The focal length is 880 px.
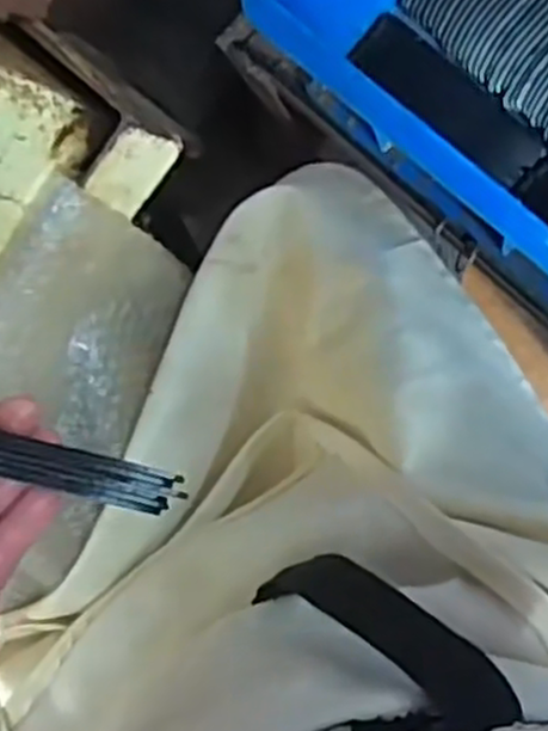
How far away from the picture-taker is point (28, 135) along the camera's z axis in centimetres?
42.4

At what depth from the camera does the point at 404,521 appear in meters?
0.400

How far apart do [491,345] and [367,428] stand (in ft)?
0.306

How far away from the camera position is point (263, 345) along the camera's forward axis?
0.572 m

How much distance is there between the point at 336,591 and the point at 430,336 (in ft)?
0.576

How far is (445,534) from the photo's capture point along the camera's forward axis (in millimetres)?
381

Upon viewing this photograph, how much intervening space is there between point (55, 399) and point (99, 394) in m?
0.025

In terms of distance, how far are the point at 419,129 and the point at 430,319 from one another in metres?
0.116

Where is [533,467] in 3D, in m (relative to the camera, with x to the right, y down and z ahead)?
(0.133, 0.052, 0.434)

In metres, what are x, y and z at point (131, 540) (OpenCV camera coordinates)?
(-0.084, 0.106, 0.536)

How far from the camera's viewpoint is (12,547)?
34.8 cm

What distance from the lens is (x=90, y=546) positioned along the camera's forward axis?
20.82 inches

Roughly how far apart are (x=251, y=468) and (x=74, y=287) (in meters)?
0.148

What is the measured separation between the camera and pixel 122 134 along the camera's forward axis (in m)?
0.466

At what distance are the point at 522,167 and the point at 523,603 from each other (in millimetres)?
271

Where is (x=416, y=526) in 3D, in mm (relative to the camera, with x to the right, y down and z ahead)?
(66, 74, 394)

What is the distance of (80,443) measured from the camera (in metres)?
0.529

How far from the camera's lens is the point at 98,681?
0.522 m
